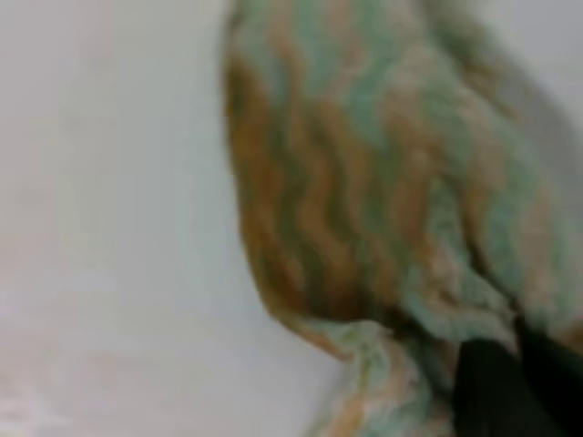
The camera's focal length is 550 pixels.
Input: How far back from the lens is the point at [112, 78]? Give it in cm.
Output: ~13.3 centimetres
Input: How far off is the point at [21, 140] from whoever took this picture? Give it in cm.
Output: ~13.6 centimetres
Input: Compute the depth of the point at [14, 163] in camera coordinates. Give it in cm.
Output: ~13.6 centimetres
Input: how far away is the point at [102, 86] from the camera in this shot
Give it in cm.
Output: ~13.3 centimetres
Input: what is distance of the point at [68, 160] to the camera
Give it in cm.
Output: ~13.5 centimetres
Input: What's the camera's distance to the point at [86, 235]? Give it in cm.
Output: ~13.5 centimetres
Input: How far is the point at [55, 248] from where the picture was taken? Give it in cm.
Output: ~13.6 centimetres
